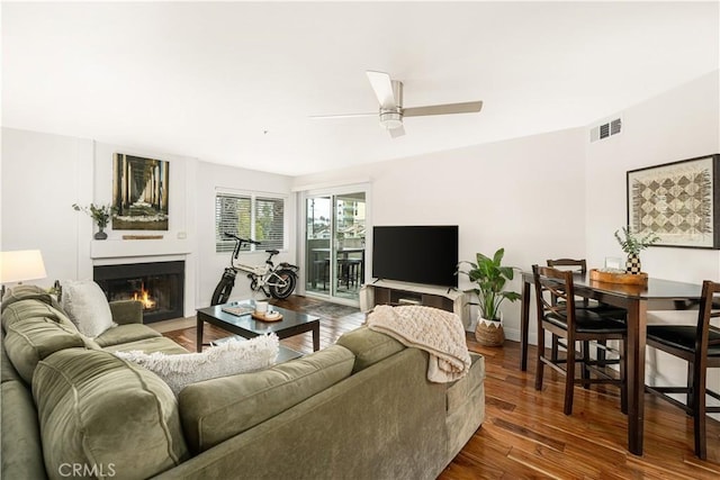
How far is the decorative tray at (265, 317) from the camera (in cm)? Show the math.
Opposite edges: (252, 316), (282, 316)
Actual size ≈ 27.2 cm
Size in the image = 282 - 252 = 30 px
Focal length ≈ 330 px
Depth = focal length × actual size / size in the image = 330 × 27.2 / 30 = 299.2 cm
